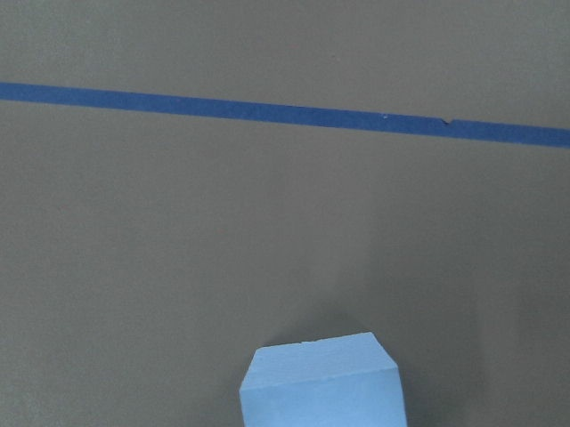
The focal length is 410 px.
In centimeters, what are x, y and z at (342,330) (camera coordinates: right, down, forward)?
(3.0, 6.0, 21.5)

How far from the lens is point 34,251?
226mm

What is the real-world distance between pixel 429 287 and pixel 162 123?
168 millimetres

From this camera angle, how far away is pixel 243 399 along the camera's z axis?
151 mm

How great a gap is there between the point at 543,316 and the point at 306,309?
121 millimetres

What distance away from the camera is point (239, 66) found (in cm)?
22.6

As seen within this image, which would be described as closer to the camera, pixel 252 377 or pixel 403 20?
pixel 252 377

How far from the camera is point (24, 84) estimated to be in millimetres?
232

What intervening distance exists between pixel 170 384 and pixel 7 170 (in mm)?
149

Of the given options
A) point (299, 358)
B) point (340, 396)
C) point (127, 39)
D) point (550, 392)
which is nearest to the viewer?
point (340, 396)

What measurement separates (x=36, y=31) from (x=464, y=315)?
282mm

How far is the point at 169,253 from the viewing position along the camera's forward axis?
22.2cm

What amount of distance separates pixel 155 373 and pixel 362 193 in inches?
5.70

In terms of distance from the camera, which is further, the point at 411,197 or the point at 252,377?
the point at 411,197

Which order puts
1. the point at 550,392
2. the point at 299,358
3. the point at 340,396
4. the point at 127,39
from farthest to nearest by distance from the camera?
1. the point at 127,39
2. the point at 550,392
3. the point at 299,358
4. the point at 340,396

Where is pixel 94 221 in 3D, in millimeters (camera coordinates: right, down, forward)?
(-103, 3, 225)

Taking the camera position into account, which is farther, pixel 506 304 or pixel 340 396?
pixel 506 304

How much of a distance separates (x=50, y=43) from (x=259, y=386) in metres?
0.218

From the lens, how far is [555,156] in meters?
0.215

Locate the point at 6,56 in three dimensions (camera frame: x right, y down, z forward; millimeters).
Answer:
(-158, -90, 234)

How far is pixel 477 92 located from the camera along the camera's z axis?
219 millimetres

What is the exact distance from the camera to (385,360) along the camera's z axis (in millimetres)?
162

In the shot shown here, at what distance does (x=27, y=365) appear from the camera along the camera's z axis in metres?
0.222
